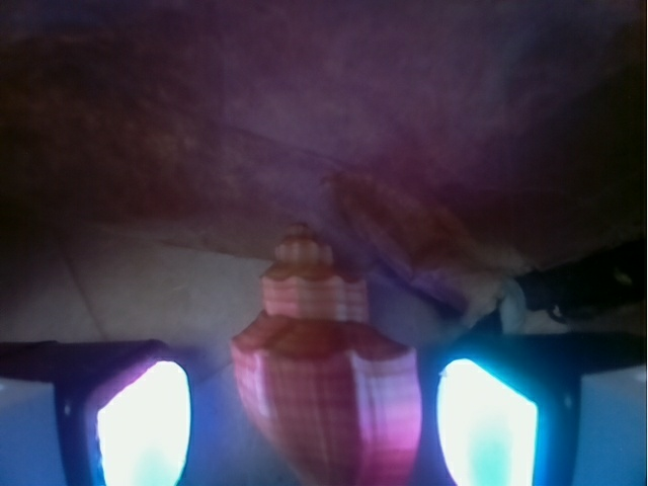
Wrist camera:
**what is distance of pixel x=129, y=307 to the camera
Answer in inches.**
3.0 in

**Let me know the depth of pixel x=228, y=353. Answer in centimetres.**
7.5 cm

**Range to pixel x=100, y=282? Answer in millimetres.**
79 mm

